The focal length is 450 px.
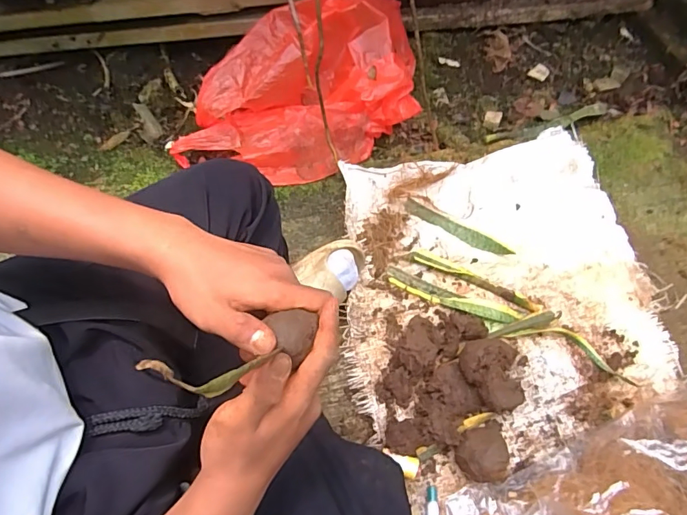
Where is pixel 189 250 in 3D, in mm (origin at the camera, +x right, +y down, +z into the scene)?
(-116, -5, 349)

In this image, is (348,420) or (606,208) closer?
(348,420)

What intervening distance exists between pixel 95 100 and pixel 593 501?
1.136m

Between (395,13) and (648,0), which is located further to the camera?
(648,0)

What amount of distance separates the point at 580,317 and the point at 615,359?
0.269 ft

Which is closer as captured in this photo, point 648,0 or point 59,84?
point 59,84

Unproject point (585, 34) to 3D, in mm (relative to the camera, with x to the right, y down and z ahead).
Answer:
(658, -602, 1201)

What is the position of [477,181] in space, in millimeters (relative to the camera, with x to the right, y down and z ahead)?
(256, -144, 847)

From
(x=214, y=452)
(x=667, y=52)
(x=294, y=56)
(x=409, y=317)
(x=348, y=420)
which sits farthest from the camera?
(x=667, y=52)

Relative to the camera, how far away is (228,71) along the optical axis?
32.37 inches

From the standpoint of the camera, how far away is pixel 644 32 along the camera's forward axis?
118.7 cm

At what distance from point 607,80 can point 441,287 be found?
2.485 feet

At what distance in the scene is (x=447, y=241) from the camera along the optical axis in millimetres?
804

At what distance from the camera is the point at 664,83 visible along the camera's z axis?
3.618ft

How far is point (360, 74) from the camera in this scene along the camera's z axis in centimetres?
87.0

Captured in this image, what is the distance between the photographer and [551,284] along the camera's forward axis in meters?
0.751

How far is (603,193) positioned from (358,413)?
0.616 metres

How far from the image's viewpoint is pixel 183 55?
1051mm

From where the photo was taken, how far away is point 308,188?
0.862 metres

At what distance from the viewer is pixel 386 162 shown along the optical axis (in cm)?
89.6

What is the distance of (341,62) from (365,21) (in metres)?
0.086

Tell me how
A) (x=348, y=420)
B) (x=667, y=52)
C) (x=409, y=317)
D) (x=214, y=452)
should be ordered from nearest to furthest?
(x=214, y=452) → (x=348, y=420) → (x=409, y=317) → (x=667, y=52)

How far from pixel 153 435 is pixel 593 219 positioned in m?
0.787
